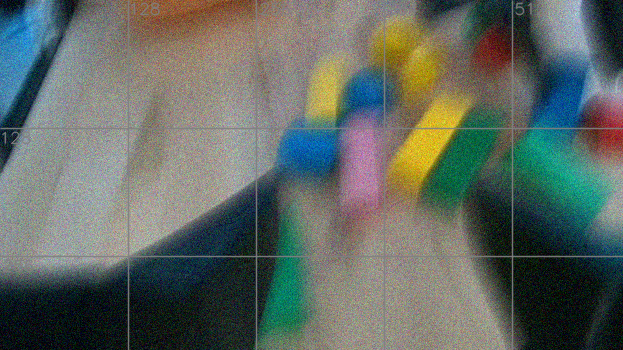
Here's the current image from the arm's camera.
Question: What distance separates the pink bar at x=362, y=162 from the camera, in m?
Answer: 0.273

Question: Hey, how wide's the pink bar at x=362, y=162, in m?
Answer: 0.025

